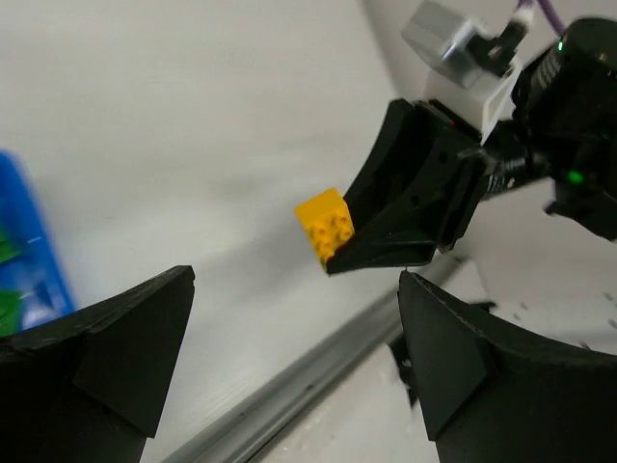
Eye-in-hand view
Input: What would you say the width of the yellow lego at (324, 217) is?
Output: About 3 centimeters, judging by the image.
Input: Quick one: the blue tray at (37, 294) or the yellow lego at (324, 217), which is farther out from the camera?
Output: My answer is the blue tray.
